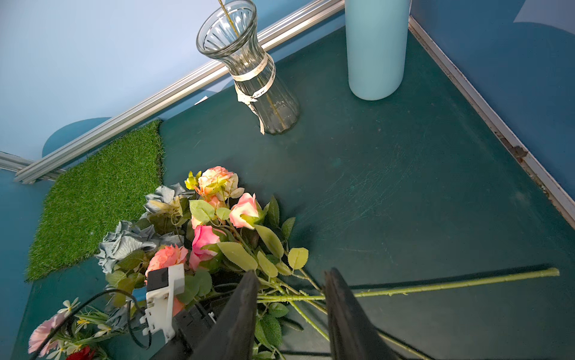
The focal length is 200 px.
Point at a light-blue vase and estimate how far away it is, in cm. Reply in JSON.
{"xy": [376, 19], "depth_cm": 26.8}
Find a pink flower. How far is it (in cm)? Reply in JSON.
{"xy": [246, 206], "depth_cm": 36.9}
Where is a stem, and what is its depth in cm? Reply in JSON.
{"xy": [426, 288], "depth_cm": 27.6}
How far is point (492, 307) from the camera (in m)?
0.248
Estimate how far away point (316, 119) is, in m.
0.437
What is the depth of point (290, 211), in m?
0.385
